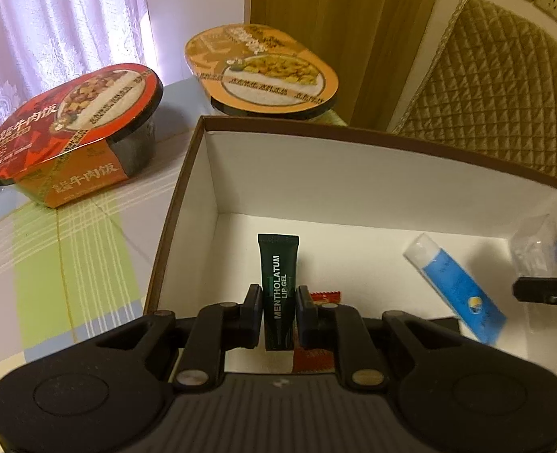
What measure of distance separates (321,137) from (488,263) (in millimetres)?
241

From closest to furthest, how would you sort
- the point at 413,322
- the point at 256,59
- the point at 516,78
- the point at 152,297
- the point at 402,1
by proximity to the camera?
the point at 413,322, the point at 152,297, the point at 256,59, the point at 516,78, the point at 402,1

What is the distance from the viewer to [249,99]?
0.780 feet

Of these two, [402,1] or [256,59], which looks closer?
[256,59]

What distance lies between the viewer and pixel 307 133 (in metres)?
0.191

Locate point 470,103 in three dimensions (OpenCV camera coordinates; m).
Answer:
(0.427, -0.272, 0.527)

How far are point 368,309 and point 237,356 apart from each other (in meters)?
0.117

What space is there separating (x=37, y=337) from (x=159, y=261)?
0.202 meters

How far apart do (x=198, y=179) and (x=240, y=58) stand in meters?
0.165

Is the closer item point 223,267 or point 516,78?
point 223,267

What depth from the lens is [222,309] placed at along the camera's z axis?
0.100 metres

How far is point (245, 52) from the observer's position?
28.2 centimetres

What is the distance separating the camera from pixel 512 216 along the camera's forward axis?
24.5 centimetres

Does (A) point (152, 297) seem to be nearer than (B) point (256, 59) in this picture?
Yes

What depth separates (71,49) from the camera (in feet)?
2.464

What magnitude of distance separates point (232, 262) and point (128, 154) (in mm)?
144

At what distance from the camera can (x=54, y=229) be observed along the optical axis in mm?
257

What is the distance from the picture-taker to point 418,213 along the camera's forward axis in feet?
0.847

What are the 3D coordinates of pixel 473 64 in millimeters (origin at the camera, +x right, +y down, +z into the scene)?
(419, -346, 472)

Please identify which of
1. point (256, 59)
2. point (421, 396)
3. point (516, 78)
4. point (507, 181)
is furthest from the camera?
point (516, 78)

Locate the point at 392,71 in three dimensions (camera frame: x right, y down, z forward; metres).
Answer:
(0.292, -0.397, 0.657)

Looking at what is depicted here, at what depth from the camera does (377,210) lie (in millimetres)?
260

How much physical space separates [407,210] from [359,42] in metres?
0.451
